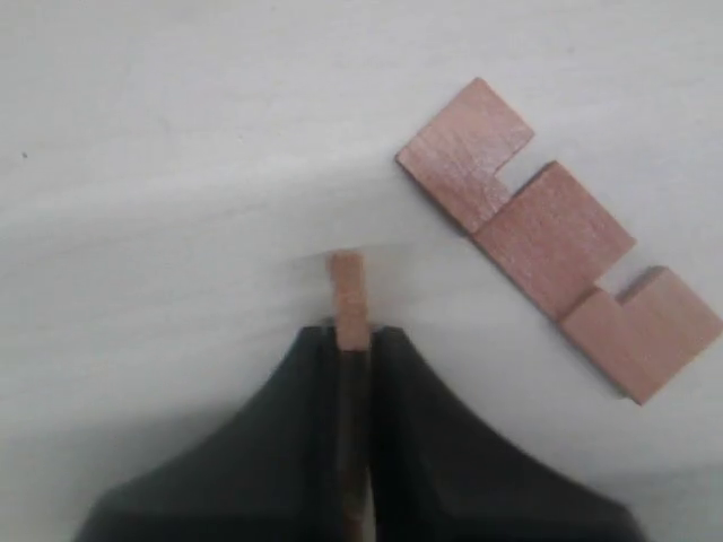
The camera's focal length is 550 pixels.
**Question:** the surface at (559, 489) vs the loose stick at (351, 303), which is further away
**Answer:** The loose stick at (351, 303).

**Question:** I want to know how far the surface at (490, 377) is from the camera. Give it in mm.
**Answer:** About 127 millimetres.

**Question:** In this picture, how far from the camera is the surface at (575, 128), in mm?
**Answer:** About 125 millimetres.

